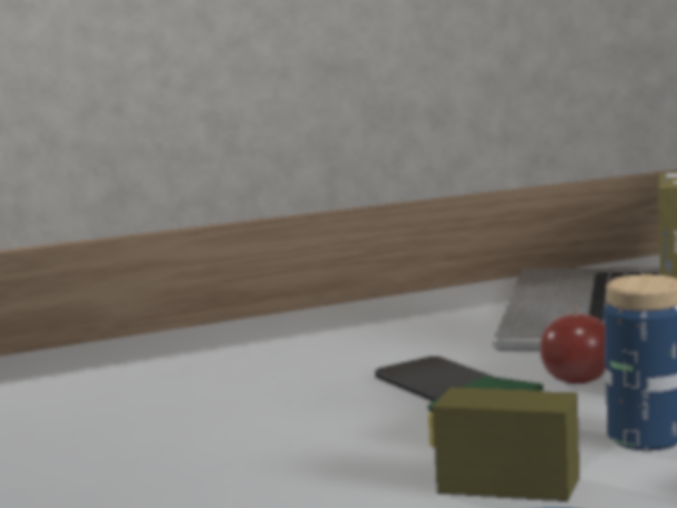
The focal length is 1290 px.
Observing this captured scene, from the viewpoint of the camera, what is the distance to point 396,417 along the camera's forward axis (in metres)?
1.086

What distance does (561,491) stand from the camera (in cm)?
87.7

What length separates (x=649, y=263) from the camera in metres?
1.611

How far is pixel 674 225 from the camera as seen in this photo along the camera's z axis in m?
1.087

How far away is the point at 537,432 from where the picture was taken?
875 mm

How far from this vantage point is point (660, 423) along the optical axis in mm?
950

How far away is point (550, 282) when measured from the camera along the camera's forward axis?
4.885ft

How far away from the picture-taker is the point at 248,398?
116.9cm
